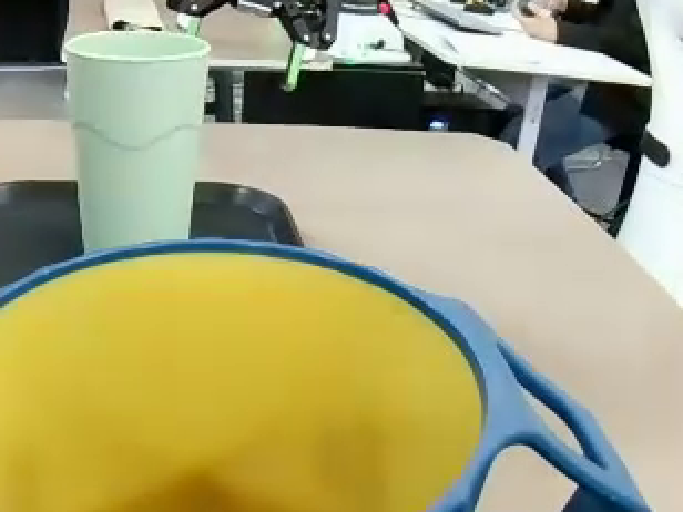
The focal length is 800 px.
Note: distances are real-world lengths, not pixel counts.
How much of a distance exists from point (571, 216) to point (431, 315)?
2.145ft

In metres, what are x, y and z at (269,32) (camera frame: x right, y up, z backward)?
(-0.175, 0.573, -1.997)

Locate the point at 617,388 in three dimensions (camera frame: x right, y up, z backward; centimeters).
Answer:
(17.3, -8.2, -47.7)

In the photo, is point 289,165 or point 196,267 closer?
point 196,267

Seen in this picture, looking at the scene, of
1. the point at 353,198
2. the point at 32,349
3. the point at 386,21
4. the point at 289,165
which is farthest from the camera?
the point at 386,21

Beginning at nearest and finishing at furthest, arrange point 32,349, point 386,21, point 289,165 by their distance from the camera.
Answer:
point 32,349 < point 289,165 < point 386,21

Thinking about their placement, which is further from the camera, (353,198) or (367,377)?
(353,198)

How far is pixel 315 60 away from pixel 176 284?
170.1 cm

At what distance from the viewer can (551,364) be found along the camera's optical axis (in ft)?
1.619

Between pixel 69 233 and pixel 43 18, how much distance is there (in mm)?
3957

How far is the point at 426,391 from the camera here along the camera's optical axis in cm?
11.7

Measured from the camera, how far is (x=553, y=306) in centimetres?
56.8

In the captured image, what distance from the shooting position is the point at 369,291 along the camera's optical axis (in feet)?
0.404

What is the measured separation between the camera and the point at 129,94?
0.433 meters

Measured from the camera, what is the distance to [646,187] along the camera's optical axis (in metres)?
0.842

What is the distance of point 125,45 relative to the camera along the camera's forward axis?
18.82 inches

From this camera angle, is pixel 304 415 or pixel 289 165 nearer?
pixel 304 415

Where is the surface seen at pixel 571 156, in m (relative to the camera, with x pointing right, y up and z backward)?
(0.751, 0.317, -2.530)

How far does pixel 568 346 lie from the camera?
518 millimetres

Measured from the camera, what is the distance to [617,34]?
2.262 metres

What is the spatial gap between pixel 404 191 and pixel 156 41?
31.6 centimetres

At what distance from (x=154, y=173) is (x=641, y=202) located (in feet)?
1.930

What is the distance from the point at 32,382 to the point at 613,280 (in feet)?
1.877
